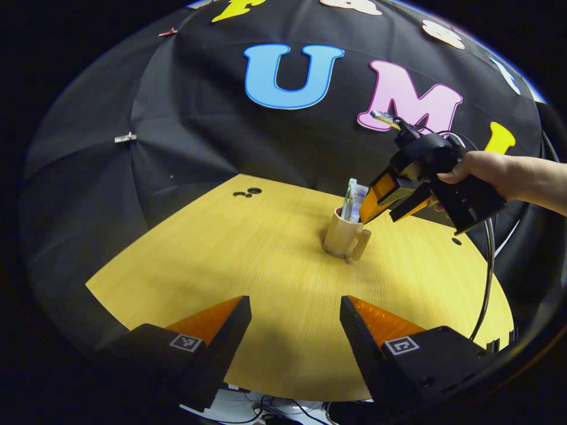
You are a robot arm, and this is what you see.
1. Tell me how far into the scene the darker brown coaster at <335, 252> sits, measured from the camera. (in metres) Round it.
About 0.42 metres
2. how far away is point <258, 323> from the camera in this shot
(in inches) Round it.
About 10 inches
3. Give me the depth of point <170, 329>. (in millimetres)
About 81 millimetres
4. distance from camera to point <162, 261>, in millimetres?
About 319 millimetres
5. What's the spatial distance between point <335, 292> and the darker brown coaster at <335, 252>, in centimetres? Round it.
About 12 centimetres
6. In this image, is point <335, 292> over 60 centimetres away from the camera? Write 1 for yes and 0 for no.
0
